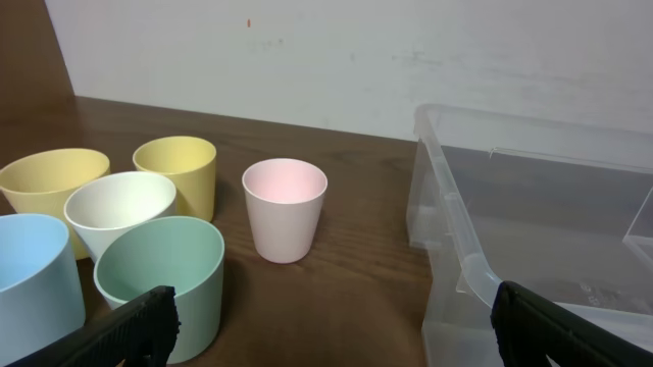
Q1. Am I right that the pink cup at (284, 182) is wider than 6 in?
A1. No

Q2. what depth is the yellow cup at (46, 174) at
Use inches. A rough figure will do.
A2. 12 in

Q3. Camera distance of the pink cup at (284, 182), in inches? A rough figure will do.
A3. 13 in

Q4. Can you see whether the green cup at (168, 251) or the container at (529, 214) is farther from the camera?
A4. The container

